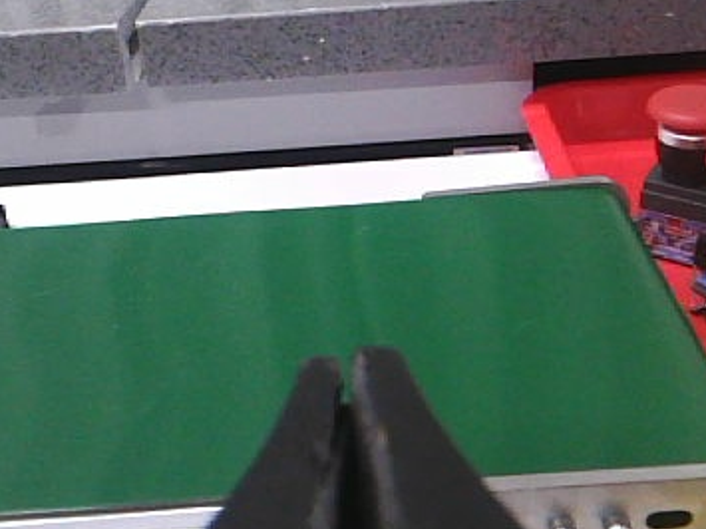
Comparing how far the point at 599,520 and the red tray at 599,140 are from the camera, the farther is the red tray at 599,140.
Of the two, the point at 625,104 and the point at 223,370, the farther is the point at 625,104.
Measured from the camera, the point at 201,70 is 53 cm away.
